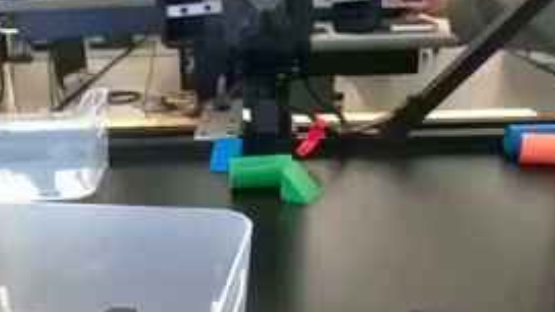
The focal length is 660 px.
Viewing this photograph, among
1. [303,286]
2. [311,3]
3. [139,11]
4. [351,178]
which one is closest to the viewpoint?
[303,286]

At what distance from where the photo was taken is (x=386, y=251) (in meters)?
0.52

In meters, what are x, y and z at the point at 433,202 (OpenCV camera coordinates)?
(0.139, 0.043, 0.611)

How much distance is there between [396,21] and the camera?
119.6cm

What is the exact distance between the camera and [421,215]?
58.7 cm

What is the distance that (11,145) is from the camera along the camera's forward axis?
642 mm

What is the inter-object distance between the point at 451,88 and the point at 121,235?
46.6 centimetres

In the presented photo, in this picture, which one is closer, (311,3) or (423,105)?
(311,3)

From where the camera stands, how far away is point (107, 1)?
1102 millimetres

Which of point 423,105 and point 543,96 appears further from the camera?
point 543,96

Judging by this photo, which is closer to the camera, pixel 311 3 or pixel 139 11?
pixel 311 3

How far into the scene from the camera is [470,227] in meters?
0.56

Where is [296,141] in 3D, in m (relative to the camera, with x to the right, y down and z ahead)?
(0.020, -0.015, 0.754)

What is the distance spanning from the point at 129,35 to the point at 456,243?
0.74 m

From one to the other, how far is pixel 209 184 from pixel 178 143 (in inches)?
4.26

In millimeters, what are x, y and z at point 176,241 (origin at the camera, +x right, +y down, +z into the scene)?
(-61, 51, 389)

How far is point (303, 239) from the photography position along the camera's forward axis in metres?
0.54

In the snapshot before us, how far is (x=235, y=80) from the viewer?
737 mm

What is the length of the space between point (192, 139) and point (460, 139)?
0.974 ft

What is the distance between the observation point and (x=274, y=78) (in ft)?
2.40

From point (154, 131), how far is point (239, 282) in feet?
1.55

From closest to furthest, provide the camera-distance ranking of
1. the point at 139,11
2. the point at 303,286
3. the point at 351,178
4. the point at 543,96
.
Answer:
the point at 303,286 < the point at 351,178 < the point at 543,96 < the point at 139,11

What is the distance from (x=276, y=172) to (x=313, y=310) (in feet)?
0.69
